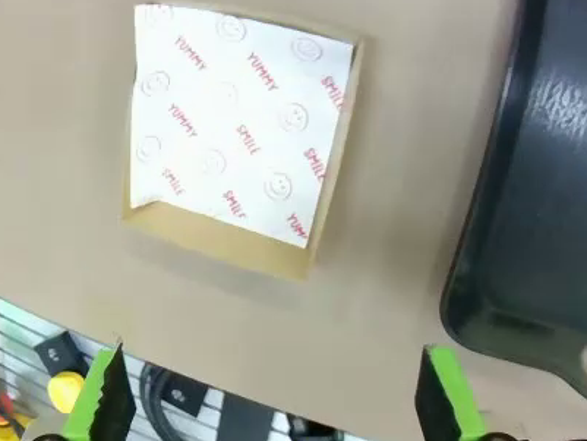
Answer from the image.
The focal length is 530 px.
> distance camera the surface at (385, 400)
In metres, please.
Close to 0.351 metres.
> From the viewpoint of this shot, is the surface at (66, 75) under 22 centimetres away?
No.
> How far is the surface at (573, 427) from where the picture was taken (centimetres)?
It's roughly 32.1 centimetres from the lens.
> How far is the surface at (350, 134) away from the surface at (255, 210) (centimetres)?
Close to 7.8 centimetres.
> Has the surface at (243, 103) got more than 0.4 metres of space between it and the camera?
No.
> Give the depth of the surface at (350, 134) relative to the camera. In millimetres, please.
I'd say 306 millimetres.
